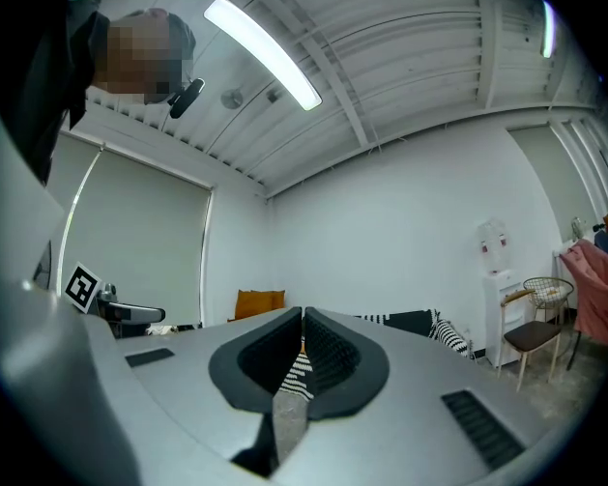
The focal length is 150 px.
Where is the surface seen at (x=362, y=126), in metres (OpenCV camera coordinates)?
(0.751, -1.492, 1.479)

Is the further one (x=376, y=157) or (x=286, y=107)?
(x=376, y=157)

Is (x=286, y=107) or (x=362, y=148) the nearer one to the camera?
(x=286, y=107)

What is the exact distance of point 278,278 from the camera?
2.29 m

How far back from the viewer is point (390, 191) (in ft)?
5.10

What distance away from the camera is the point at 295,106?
4.121ft

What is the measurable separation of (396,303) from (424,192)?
127.2cm

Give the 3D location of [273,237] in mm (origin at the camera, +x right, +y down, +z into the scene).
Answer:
(-541, -101, 2527)

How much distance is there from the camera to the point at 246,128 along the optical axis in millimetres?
1460

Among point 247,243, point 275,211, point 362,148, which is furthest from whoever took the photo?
point 275,211

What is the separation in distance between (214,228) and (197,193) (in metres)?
0.62

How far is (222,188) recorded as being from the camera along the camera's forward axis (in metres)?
1.98

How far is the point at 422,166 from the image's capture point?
1349 millimetres

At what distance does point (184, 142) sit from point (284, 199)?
181.3 centimetres

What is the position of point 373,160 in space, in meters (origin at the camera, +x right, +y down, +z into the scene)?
(0.959, -1.130, 1.735)

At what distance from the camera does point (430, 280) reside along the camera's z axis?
117.1 cm

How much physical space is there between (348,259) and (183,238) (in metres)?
2.10

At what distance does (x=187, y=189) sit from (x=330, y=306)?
249.3cm

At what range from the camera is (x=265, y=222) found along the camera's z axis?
256.3 cm

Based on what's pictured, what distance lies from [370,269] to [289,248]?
1233 millimetres

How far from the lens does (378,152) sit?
1.71 meters

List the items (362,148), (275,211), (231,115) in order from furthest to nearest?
(275,211) > (362,148) > (231,115)

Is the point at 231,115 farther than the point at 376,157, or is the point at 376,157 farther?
the point at 376,157
